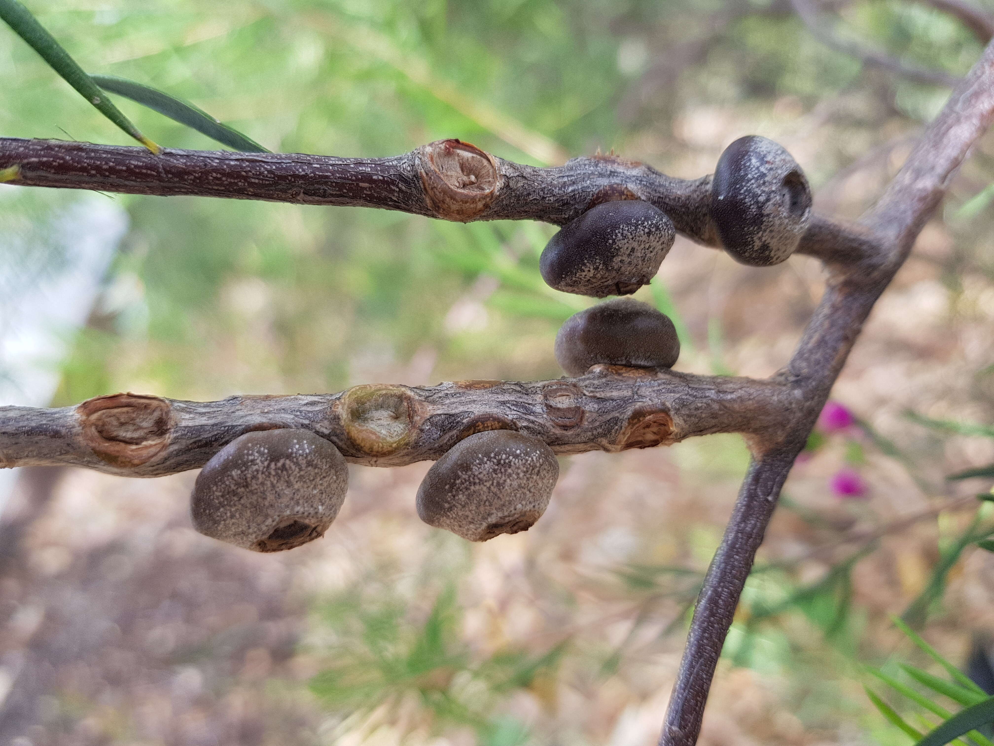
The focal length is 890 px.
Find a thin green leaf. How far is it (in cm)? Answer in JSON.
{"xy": [178, 111], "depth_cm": 5.5}
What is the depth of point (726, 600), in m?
0.06
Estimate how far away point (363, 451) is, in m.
0.06
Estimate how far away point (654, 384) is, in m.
0.06
